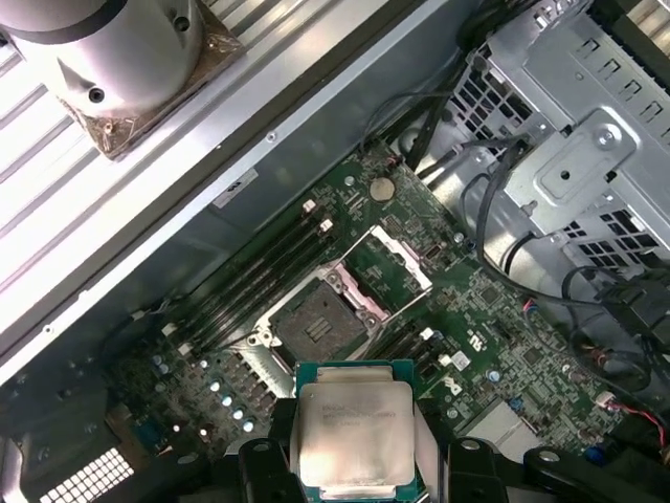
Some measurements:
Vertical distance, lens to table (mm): 357
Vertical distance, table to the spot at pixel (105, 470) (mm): 79
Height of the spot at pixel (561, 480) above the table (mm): 253
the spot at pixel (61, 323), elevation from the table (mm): 169
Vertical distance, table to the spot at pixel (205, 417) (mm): 20
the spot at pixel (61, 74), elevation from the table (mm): 61
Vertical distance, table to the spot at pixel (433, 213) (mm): 16
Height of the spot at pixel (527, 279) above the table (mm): 0
